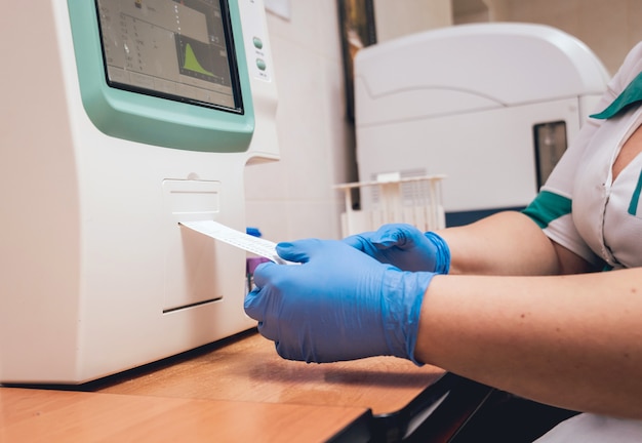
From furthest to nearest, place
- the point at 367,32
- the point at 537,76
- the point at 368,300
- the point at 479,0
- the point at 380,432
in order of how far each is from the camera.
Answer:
the point at 479,0, the point at 367,32, the point at 537,76, the point at 368,300, the point at 380,432

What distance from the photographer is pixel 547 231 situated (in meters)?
0.99

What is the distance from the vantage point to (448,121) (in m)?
1.49

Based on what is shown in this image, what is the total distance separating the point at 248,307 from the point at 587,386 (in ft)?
1.10

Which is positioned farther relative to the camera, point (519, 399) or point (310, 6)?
point (310, 6)

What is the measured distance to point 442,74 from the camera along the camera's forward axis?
1479 mm

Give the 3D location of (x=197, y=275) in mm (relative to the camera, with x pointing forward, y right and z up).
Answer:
(712, -157, -68)

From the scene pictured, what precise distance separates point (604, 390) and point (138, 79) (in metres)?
0.57

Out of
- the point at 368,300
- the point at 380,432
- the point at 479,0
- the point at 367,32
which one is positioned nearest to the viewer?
the point at 380,432

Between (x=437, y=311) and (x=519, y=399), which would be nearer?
(x=437, y=311)

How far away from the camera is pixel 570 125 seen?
1.35 m

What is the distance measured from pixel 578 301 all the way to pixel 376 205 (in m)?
0.92

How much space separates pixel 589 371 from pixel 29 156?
1.90 feet

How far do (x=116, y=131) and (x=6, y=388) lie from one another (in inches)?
12.5

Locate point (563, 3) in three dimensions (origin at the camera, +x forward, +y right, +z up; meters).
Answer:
(3.89, 1.68, 1.51)

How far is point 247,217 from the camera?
1.28 m

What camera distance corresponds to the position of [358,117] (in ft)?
5.37

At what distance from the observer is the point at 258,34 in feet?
2.85

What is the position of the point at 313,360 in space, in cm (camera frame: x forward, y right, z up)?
(58, -1, -14)

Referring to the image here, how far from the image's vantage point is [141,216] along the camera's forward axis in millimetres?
633

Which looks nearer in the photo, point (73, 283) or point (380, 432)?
point (380, 432)

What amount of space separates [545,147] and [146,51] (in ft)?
3.47

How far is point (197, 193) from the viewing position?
0.72 metres
